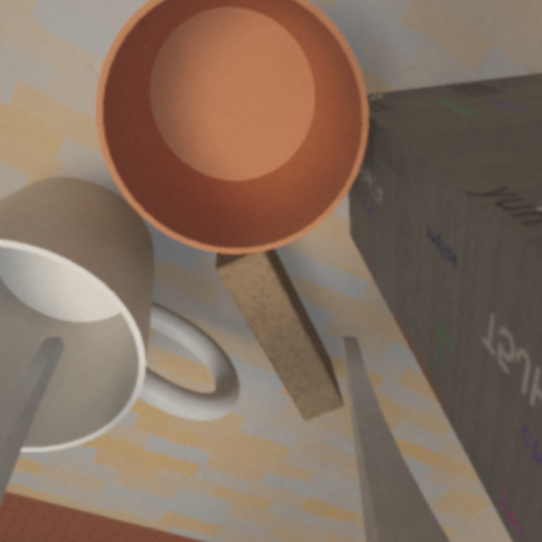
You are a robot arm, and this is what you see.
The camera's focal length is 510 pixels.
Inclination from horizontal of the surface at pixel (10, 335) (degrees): 85
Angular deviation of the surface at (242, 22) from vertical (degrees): 90
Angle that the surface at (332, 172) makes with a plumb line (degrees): 3
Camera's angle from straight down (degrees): 28
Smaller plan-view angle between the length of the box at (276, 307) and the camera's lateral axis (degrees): 65
